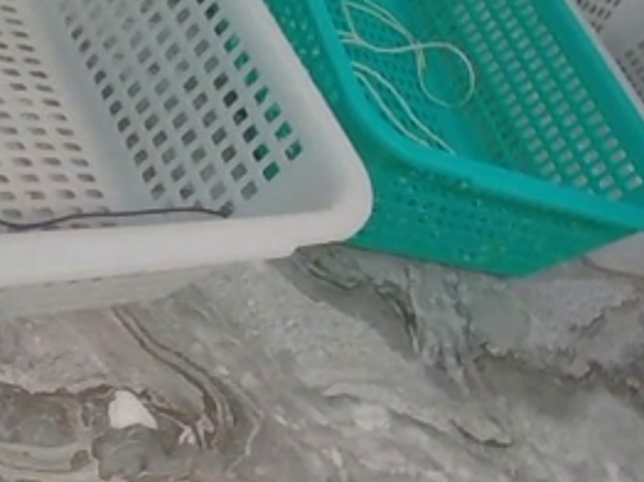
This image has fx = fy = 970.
[request] How far is the spot at pixel (x=3, y=276) from where the picture was taken? Use a full sentence.
[reply] The distance from the camera to the spot at pixel (x=3, y=276) comes out to 0.258 meters.
[request] How far is the spot at pixel (x=436, y=15) from where the picture was taken? Use a full sentence.
[reply] The distance from the camera to the spot at pixel (x=436, y=15) comes out to 0.749 meters.
[request] How far is the spot at pixel (x=586, y=333) from where the picture was taken? Use a full sentence.
[reply] The distance from the camera to the spot at pixel (x=586, y=333) comes out to 0.642 meters.
[request] How far is the spot at pixel (x=451, y=338) from where the picture was taken? Use a full sentence.
[reply] The distance from the camera to the spot at pixel (x=451, y=338) comes out to 0.552 meters.
[request] How far is the spot at pixel (x=478, y=274) from where the picture was taken? Use a full sentence.
[reply] The distance from the camera to the spot at pixel (x=478, y=274) comes out to 0.610 meters.
